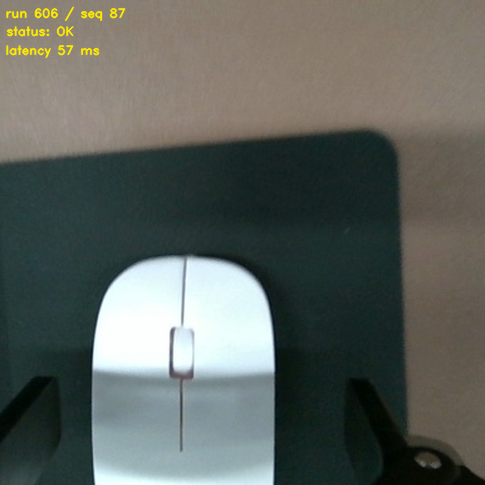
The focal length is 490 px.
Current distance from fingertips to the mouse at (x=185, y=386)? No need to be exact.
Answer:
Around 2 cm.
